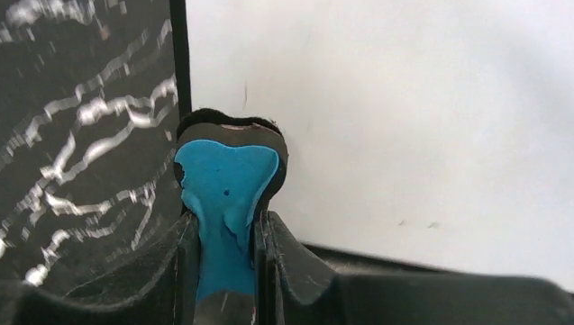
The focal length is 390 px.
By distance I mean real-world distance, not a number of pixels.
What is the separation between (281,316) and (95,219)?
0.203 meters

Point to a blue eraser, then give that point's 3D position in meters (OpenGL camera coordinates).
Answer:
(229, 184), at (-0.018, -0.007, -0.122)

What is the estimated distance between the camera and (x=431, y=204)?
0.576 ft

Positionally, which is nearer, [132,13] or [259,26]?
[259,26]

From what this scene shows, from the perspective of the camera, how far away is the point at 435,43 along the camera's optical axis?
0.448 feet

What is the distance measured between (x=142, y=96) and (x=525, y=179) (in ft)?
0.726

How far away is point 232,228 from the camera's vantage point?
12.8 cm

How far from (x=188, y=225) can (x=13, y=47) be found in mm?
249

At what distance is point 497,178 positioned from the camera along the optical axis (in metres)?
0.163

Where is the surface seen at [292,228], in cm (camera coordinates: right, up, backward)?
(0.2, -3.4, -20.5)

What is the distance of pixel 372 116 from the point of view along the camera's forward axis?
156mm

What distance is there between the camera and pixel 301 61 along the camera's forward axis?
0.152 meters

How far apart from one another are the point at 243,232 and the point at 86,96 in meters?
0.191

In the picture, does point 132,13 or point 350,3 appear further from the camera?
point 132,13

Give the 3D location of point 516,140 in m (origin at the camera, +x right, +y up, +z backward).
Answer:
(0.085, 0.008, -0.153)

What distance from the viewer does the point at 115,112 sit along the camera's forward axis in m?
0.255

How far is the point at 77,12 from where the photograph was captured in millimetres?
281

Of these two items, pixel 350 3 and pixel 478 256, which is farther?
pixel 478 256
